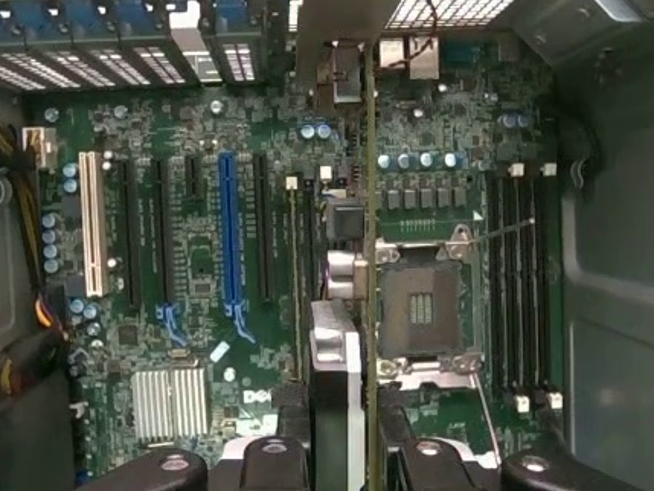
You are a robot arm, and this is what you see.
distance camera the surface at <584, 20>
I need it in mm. Around 267 millimeters.
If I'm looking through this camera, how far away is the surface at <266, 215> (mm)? It's about 365 millimeters away.
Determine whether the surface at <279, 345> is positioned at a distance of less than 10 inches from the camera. No.
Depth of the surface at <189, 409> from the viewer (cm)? Roughly 36.8 centimeters.
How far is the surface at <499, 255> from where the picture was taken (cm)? It's roughly 37.9 centimeters from the lens.
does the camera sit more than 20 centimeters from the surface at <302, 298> Yes.
